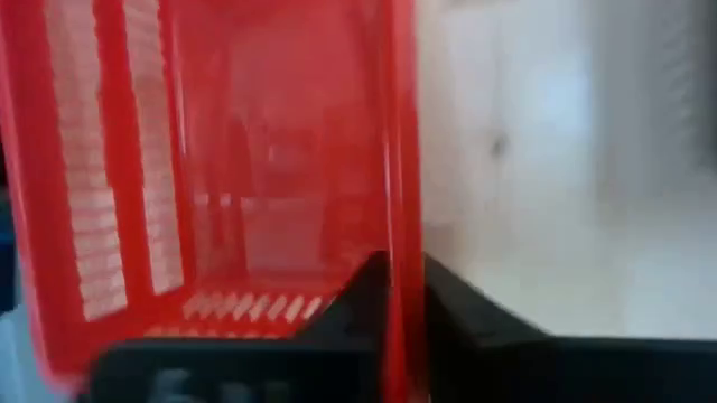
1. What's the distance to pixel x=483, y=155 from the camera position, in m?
0.126 m
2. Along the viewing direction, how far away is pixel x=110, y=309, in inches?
4.8 in
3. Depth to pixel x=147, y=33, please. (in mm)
138 mm
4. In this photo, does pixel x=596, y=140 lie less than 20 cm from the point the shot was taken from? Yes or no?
yes
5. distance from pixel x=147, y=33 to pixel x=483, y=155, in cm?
13.4 cm
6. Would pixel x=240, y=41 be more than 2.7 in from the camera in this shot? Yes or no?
yes
